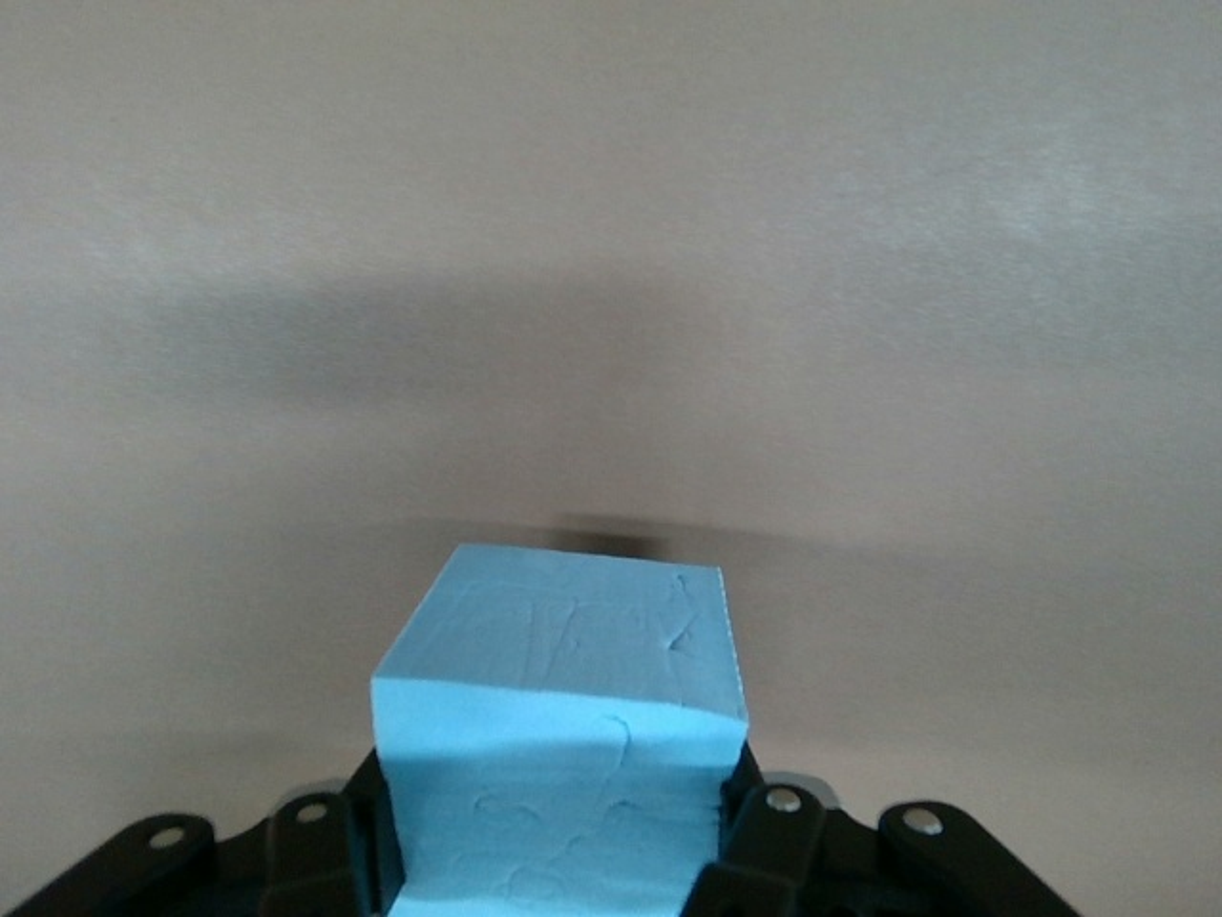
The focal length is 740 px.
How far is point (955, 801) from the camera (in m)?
0.21
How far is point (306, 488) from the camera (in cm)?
20.5
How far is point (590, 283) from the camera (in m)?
0.19
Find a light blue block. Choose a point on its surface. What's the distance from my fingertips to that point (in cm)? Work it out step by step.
Where the fingertips would meet: at (567, 730), depth ~ 16.4 cm
Light blue block: at (562, 711), depth ~ 11.6 cm
Ahead = object depth - fingertip depth = 11.6 - 16.4 = -4.8 cm
Right of the fingertips ~ 0.2 cm
Down from the fingertips ~ -2.1 cm
Distance = sqrt(ahead**2 + right**2 + down**2) = sqrt((-4.8)**2 + 0.2**2 + (-2.1)**2) = 5.2 cm
